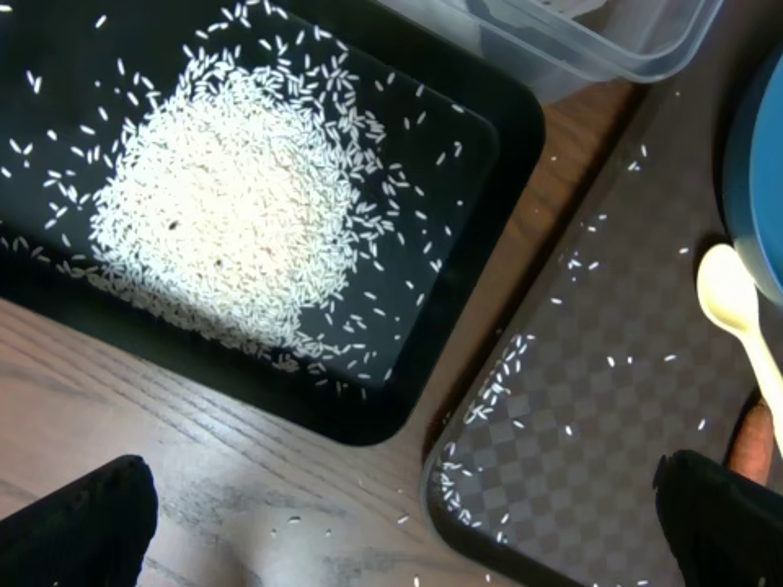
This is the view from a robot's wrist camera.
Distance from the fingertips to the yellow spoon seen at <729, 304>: 27.1 cm.
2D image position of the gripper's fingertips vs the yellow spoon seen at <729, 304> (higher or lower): Lower.
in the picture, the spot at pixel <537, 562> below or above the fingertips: Below.
